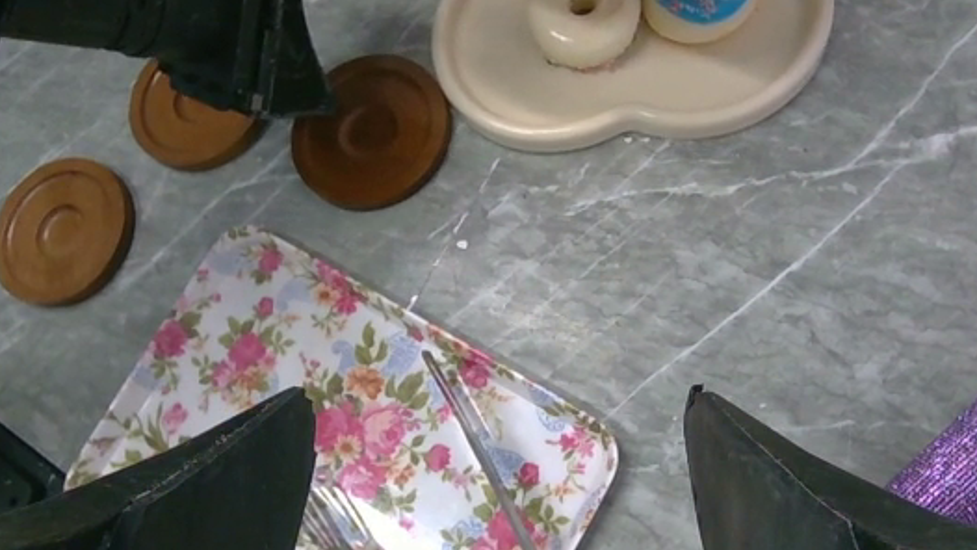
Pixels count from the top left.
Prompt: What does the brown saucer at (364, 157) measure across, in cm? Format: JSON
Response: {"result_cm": 10.7}

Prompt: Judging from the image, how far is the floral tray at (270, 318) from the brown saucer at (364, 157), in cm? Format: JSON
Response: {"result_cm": 12.2}

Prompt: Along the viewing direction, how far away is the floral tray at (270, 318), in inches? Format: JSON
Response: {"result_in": 18.4}

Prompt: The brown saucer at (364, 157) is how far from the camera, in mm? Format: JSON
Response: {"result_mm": 479}

